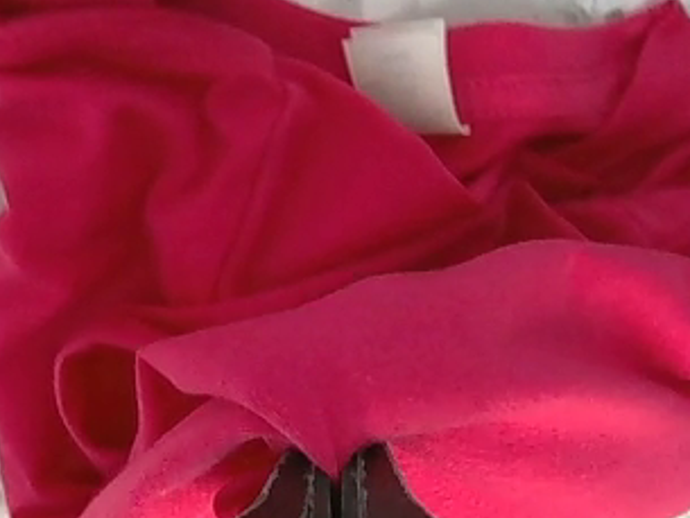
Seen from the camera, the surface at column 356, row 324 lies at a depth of 15.5 centimeters.
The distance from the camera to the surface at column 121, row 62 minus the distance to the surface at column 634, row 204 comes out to -6.1 centimeters.
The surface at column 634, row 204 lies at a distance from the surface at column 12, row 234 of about 17.1 centimeters.
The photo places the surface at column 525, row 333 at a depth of 16.8 centimeters.
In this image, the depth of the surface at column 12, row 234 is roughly 19.8 centimeters.
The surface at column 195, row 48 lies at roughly 20.4 centimeters from the camera.
